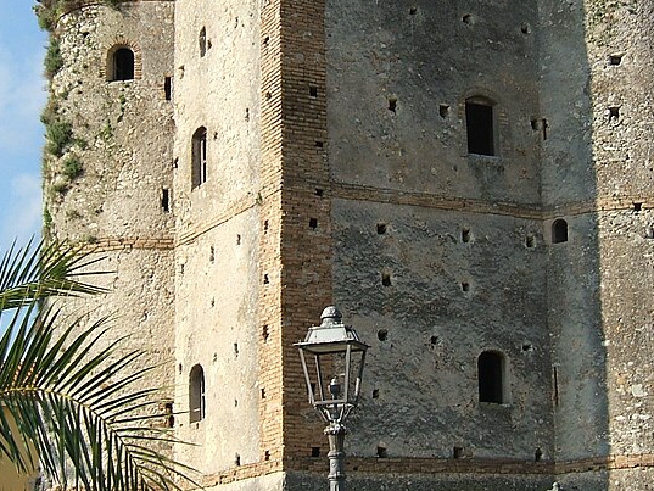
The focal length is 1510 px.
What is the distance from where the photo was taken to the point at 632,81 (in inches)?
959

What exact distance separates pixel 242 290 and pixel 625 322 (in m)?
6.05

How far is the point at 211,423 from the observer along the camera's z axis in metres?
24.6

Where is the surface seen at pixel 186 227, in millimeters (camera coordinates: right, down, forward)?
(-2439, -317, 26488)

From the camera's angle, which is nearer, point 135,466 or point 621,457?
point 135,466

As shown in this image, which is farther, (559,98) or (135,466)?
(559,98)

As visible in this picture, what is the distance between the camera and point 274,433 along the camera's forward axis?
71.9 feet

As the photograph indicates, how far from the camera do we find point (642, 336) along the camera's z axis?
2344 centimetres

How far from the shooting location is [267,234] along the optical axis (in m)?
22.9

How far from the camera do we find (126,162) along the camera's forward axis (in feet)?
91.5

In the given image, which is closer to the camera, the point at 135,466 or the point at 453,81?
the point at 135,466

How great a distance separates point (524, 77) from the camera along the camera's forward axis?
2524 centimetres

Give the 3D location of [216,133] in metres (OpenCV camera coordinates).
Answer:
(-1.86, -1.88, 25.54)

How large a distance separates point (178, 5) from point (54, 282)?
21253 mm

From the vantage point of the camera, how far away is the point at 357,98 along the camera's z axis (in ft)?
77.4

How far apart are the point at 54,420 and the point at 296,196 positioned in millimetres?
15539

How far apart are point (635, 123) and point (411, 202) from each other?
3.92 m

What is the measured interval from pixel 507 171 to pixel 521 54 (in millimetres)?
2112

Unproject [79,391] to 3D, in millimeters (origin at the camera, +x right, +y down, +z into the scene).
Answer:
(-1201, 712, 7392)

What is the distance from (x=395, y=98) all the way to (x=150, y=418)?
16.8 meters

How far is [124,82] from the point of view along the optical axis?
93.2ft
